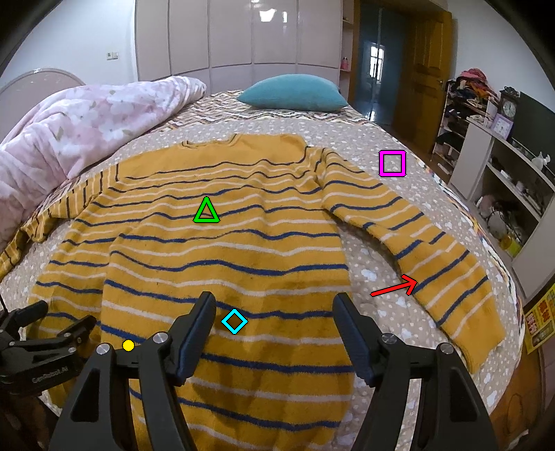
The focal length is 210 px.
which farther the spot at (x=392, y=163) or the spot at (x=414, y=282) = the spot at (x=392, y=163)
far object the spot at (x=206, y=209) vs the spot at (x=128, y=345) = the spot at (x=206, y=209)
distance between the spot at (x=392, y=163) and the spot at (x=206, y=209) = 36.6 centimeters
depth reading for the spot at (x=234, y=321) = 14.0 centimeters
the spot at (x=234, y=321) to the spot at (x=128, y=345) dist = 7.9 centimeters
